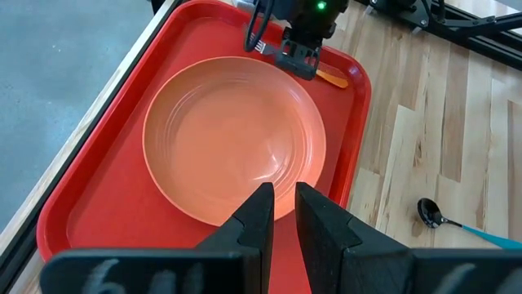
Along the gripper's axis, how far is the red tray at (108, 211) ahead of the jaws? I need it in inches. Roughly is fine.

That'd be 8 in.

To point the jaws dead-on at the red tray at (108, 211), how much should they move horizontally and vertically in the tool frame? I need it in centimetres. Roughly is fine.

Go 21 cm left and 13 cm down.

